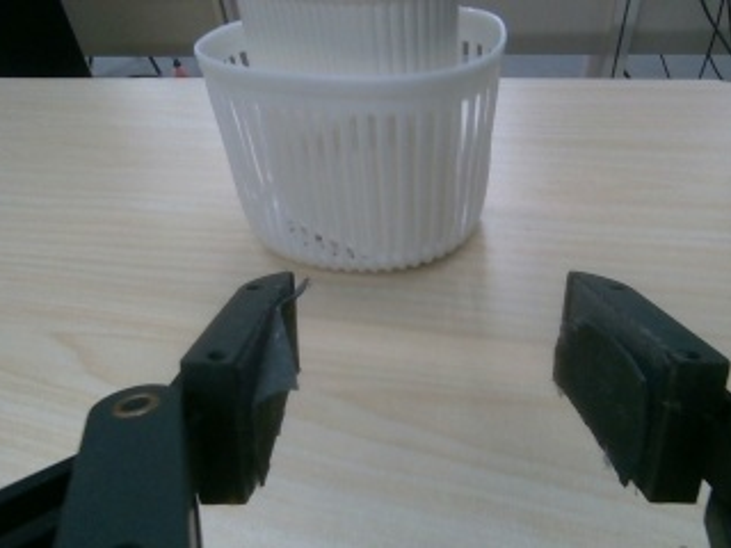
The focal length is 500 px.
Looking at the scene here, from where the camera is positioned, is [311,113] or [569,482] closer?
[569,482]

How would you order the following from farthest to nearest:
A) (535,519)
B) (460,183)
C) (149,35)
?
(149,35), (460,183), (535,519)

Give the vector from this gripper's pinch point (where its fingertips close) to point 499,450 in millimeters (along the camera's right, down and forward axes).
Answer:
(31, 52, 52)

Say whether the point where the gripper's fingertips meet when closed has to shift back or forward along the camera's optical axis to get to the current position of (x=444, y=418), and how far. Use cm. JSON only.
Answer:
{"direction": "forward", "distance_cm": 6.3}

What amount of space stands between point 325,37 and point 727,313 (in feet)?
0.666

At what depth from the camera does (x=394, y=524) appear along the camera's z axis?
15.0cm

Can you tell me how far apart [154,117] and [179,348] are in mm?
279

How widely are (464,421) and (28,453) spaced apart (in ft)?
0.518

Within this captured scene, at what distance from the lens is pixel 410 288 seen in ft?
0.745

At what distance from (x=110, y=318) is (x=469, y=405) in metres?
0.168

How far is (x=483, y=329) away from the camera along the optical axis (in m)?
0.202

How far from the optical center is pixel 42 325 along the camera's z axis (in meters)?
0.237

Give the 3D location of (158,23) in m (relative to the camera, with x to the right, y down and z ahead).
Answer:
(-0.692, -0.840, 1.687)

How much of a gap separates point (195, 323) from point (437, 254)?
11.5 cm

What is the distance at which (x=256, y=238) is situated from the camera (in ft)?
0.866

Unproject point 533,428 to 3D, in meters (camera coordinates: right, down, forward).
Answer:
(0.058, 0.053, 0.168)

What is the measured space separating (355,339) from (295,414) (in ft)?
0.132

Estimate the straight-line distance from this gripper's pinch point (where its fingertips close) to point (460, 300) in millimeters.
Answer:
109

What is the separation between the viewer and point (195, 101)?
437 mm

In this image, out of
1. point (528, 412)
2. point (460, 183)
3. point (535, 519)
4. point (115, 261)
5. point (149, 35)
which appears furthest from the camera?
point (149, 35)

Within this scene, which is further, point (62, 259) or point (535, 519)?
point (62, 259)

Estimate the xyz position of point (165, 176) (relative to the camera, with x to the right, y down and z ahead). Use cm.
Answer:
(-13.2, -6.5, 33.5)

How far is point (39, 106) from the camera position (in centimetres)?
47.5

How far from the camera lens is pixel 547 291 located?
0.703ft

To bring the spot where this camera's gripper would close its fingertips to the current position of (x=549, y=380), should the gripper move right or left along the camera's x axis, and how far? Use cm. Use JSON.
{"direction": "right", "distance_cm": 5.5}

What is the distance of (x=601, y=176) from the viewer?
0.280m

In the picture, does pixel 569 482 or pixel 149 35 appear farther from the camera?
pixel 149 35
